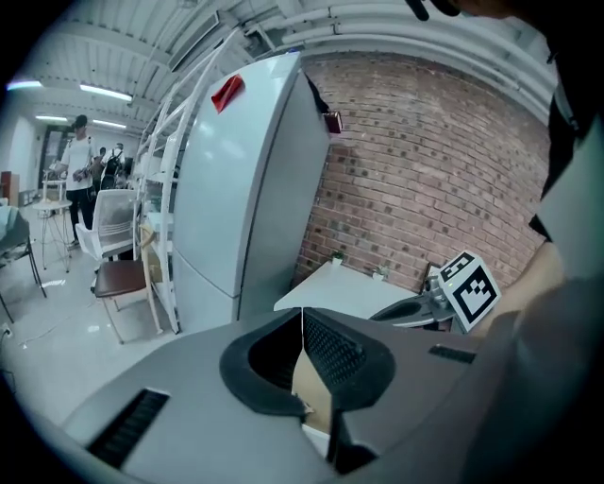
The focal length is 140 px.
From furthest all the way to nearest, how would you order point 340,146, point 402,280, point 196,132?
1. point 340,146
2. point 402,280
3. point 196,132

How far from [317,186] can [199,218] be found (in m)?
0.706

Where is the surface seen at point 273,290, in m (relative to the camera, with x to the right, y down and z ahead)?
(-0.147, 0.264, 0.727)

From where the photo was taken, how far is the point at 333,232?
0.885 metres

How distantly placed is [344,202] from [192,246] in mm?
821

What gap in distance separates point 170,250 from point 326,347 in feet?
2.908

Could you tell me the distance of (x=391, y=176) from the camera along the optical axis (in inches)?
27.92

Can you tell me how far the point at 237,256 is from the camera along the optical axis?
40.0cm

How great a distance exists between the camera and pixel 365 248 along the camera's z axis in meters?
0.813

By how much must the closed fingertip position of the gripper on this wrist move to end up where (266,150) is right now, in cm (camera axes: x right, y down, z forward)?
(-10.3, -30.3, 24.3)

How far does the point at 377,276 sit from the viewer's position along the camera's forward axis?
2.434ft

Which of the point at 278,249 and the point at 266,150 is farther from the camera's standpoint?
the point at 278,249

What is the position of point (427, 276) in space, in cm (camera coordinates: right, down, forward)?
(72.5, 20.4, 64.8)

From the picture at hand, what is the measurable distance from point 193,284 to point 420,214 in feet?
3.941

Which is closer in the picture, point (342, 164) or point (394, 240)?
point (394, 240)

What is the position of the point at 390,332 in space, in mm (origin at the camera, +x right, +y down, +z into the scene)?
(50, 51, 65)

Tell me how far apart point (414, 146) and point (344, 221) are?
0.643 metres

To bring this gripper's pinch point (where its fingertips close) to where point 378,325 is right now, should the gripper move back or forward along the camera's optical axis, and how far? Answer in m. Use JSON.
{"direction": "back", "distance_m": 0.036}

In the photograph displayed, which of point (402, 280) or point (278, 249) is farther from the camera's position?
point (402, 280)

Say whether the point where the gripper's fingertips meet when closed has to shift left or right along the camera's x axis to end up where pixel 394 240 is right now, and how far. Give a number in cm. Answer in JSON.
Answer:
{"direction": "right", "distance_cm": 52.8}

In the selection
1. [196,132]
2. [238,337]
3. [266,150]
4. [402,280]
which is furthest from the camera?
[402,280]

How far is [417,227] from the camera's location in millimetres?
679

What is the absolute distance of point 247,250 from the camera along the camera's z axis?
0.446 meters

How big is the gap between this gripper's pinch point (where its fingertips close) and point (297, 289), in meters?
0.403

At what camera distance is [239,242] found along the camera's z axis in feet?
1.279

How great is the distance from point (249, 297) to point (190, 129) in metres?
0.851

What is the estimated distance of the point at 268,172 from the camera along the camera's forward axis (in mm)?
406
